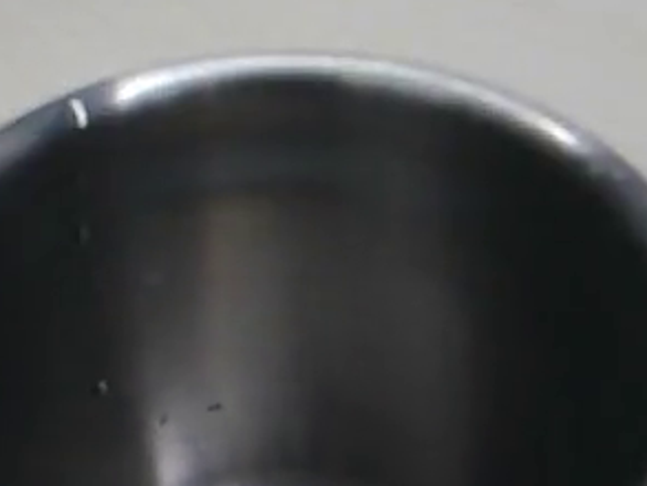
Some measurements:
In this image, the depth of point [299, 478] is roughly 15.4 centimeters.
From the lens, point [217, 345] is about 13.9 centimeters away.
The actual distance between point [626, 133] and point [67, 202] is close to 16.2 centimeters.
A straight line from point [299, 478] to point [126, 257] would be 4.8 centimeters long.
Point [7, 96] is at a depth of 25.1 centimeters.
